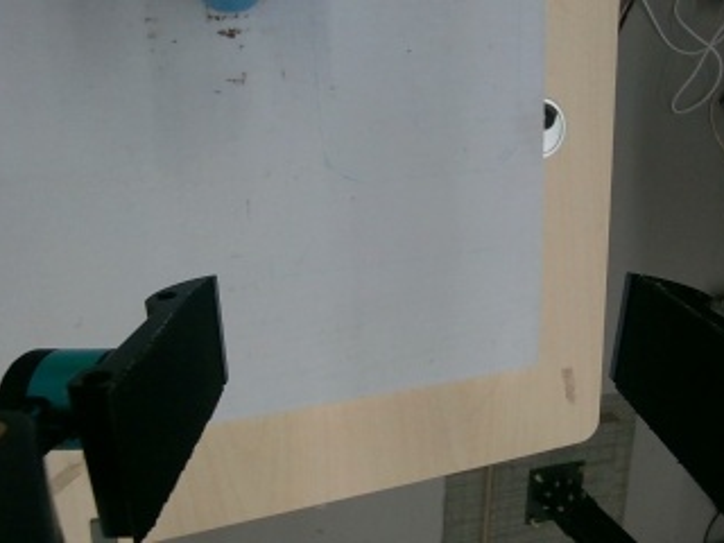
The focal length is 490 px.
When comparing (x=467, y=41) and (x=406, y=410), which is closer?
(x=467, y=41)

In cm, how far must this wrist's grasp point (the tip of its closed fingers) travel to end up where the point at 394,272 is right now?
33.0

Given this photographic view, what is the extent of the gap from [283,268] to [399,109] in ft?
0.534

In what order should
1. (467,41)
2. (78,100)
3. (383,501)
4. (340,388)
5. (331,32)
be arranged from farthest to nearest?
1. (383,501)
2. (340,388)
3. (467,41)
4. (331,32)
5. (78,100)

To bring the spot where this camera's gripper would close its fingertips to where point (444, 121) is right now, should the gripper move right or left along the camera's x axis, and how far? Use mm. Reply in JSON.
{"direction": "right", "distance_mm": 61}

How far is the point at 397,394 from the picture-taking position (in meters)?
0.494

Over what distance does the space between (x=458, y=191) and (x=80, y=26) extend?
0.313 meters

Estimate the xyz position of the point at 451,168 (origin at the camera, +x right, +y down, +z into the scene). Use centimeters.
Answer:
(7.8, -9.0, 43.1)

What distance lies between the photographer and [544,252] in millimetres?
498

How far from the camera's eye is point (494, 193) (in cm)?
44.8

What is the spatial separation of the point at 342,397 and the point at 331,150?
0.739 feet

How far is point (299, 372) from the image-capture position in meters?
0.445

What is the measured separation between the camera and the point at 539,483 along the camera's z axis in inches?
58.52

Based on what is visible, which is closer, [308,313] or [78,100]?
[78,100]

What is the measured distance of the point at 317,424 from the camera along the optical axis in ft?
1.572

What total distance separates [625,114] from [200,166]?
1227mm

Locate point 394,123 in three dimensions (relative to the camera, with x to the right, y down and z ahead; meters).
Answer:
(0.027, -0.123, 0.408)

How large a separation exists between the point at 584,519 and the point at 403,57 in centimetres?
143.5

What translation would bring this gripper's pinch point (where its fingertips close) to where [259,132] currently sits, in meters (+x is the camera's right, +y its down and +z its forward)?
(-0.090, -0.115, 0.271)

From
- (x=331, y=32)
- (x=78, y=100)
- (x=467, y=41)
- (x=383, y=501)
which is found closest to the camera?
(x=78, y=100)

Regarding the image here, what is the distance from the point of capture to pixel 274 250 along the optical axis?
0.410 metres

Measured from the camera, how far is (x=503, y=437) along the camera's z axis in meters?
0.543

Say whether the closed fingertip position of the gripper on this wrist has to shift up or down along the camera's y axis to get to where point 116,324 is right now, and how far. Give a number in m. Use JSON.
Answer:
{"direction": "down", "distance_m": 0.036}

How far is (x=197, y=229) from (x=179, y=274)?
4.0 centimetres

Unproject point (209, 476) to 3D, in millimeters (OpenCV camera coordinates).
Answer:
(-143, 193, 462)

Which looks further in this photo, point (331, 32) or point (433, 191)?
point (433, 191)

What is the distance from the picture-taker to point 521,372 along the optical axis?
527 millimetres
